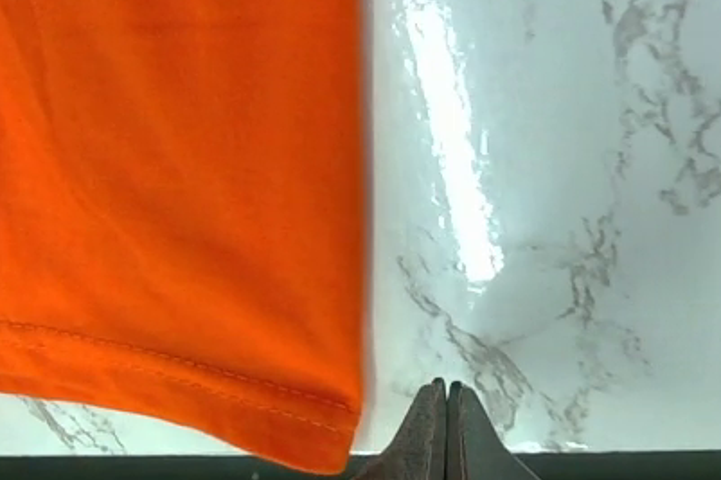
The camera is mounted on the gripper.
**Question:** If the gripper were to line up with the orange shirt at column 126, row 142, would it shift left or right?
(A) right
(B) left
**Answer:** (B) left

**Question:** How far to go forward till I'm level with the orange shirt?
(A) 52 mm
(B) 26 mm
**Answer:** (A) 52 mm

